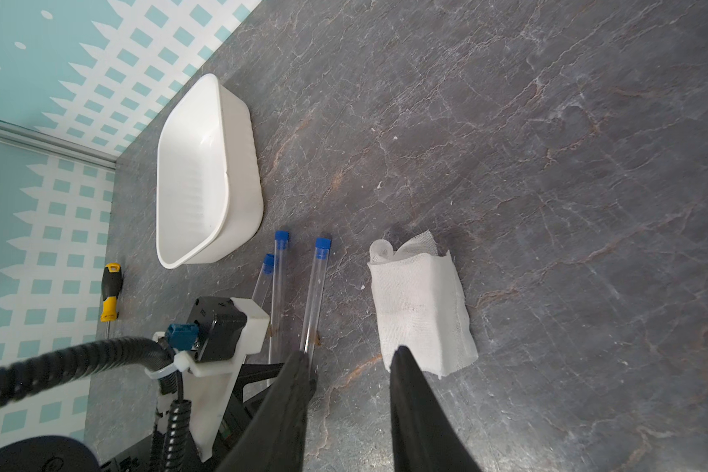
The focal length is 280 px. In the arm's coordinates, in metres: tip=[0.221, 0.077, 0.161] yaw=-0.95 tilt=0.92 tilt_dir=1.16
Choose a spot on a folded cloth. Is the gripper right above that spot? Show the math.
Folded cloth: at (420, 309)
Where the gripper would land: (451, 337)
Gap right in the picture ~ -0.016 m
Gap up in the picture ~ 0.017 m
Picture right, in the arm's axes = (cos(yaw), sin(yaw)) = (cos(-0.95), sin(-0.95)) = (0.582, -0.813)
Picture up, in the arm's axes = (-sin(yaw), cos(yaw)) = (0.813, 0.582)
Move = gap right * picture right + gap up * picture up = -0.016 * (0.582, -0.813) + 0.017 * (0.813, 0.582) = (0.005, 0.023) m
New position = tip + move = (0.221, 0.077) + (0.005, 0.023) = (0.226, 0.100) m
Length of the move = sqrt(0.005**2 + 0.023**2) = 0.024 m
Lined up (within 0.02 m)? 0.024 >= 0.02, so no
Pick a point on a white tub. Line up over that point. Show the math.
White tub: at (241, 164)
Where the gripper would land: (451, 337)
Gap right in the picture ~ -0.237 m
Gap up in the picture ~ 0.178 m
Picture right, in the arm's axes = (cos(yaw), sin(yaw)) = (cos(-0.95), sin(-0.95)) = (0.582, -0.813)
Picture up, in the arm's axes = (-sin(yaw), cos(yaw)) = (0.813, 0.582)
Move = gap right * picture right + gap up * picture up = -0.237 * (0.582, -0.813) + 0.178 * (0.813, 0.582) = (0.007, 0.296) m
New position = tip + move = (0.221, 0.077) + (0.007, 0.296) = (0.228, 0.373) m
Length of the move = sqrt(0.007**2 + 0.296**2) = 0.296 m
Lined up before moving (within 0.02 m)? 0.296 >= 0.02, so no
